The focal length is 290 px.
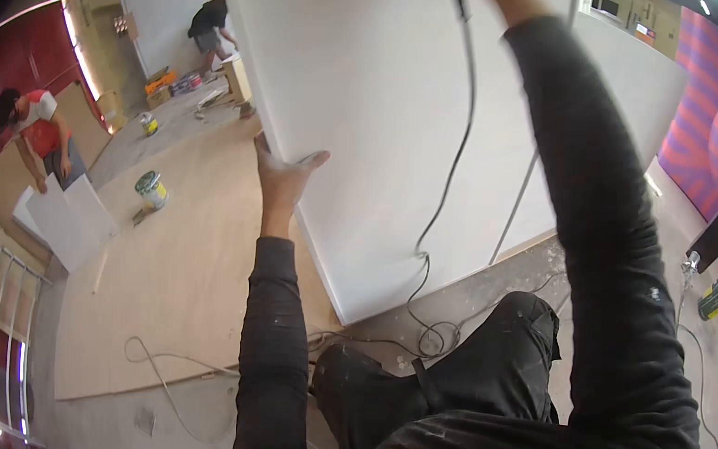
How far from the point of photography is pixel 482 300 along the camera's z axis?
0.92 meters

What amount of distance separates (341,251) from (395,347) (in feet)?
1.48

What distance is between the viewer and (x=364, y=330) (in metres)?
0.90

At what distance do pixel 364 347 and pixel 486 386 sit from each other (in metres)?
0.47

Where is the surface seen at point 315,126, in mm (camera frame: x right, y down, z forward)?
(-61, -136, 377)

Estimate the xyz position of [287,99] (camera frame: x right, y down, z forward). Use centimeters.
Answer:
(-9.3, -16.1, 33.7)

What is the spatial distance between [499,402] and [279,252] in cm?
48.1

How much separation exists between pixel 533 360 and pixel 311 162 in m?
0.57

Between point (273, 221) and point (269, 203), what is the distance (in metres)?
0.03

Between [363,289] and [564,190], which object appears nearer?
[564,190]

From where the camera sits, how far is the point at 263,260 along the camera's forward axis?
0.39m

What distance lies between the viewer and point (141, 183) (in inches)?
48.65

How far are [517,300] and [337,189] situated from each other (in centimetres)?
48.2

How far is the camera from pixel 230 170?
1.41 metres

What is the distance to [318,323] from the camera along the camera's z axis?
0.91 meters

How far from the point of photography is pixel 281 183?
0.39 metres

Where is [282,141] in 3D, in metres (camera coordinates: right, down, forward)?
(-0.109, -0.118, 0.386)

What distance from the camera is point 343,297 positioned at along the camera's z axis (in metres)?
0.76

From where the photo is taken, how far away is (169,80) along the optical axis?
2.45 m
